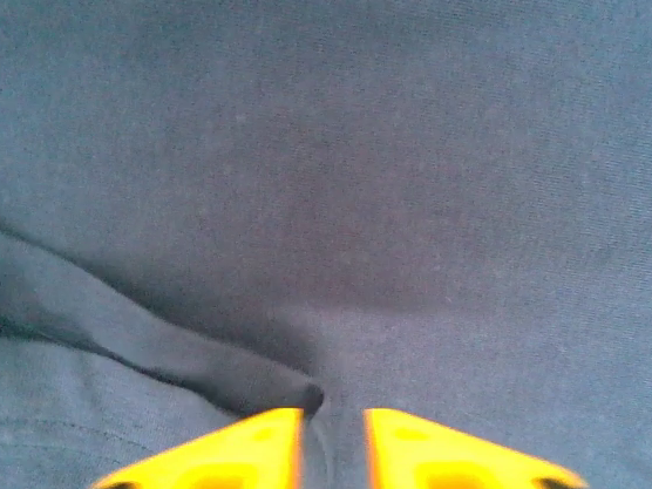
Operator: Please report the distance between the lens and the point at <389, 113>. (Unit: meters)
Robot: ~0.111 m
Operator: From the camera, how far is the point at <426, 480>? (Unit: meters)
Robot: ~0.067 m
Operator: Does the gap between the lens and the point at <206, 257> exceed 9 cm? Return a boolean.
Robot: true
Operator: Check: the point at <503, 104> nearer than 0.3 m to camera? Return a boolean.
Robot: true
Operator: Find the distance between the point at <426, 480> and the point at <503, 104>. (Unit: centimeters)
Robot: ~8.5 cm
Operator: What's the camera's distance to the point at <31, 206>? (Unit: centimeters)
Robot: ~11.8 cm
